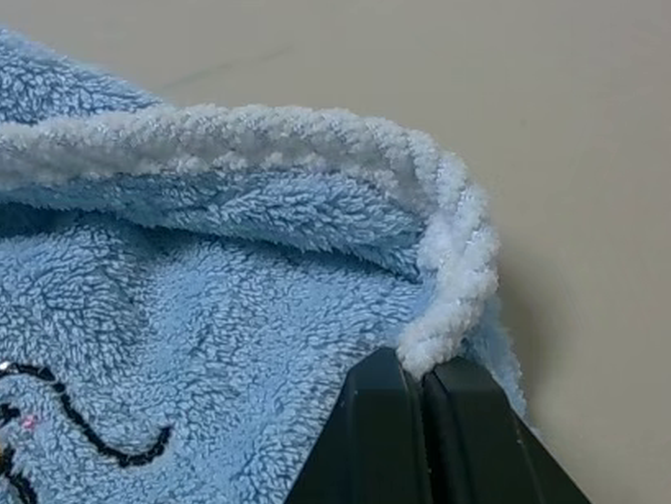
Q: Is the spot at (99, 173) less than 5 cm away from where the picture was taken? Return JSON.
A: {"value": false}
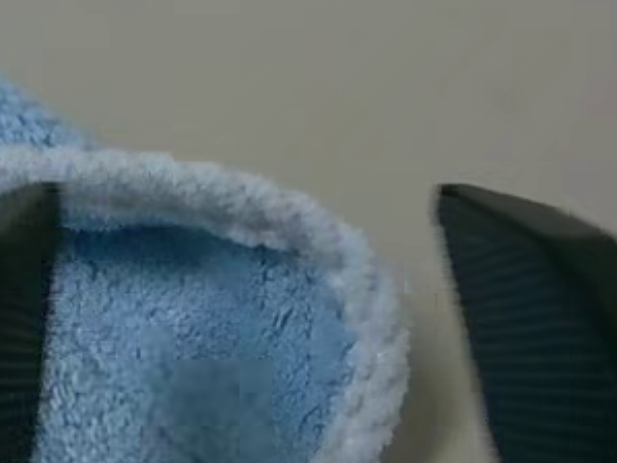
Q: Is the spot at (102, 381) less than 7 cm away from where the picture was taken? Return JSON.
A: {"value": false}
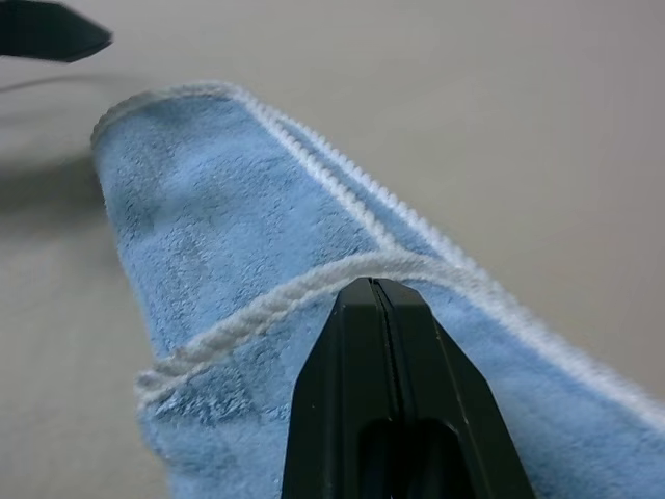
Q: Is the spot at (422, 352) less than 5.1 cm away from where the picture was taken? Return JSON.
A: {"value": false}
